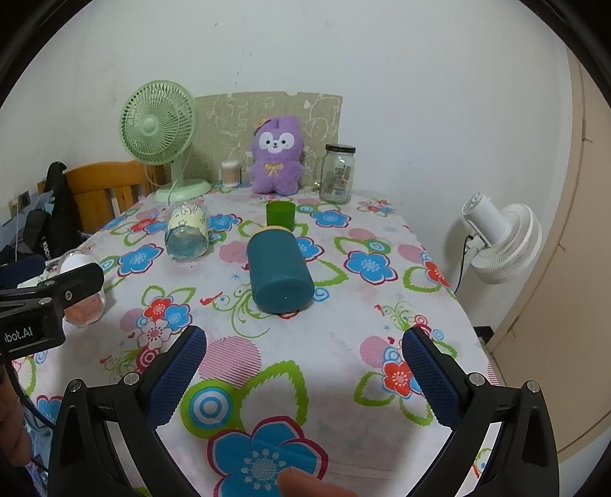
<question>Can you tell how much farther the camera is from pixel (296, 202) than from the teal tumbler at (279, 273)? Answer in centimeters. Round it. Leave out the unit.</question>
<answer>33</answer>
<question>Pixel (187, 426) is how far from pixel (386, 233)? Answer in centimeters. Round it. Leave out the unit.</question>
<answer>45</answer>
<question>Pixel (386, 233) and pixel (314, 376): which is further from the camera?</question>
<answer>pixel (386, 233)</answer>
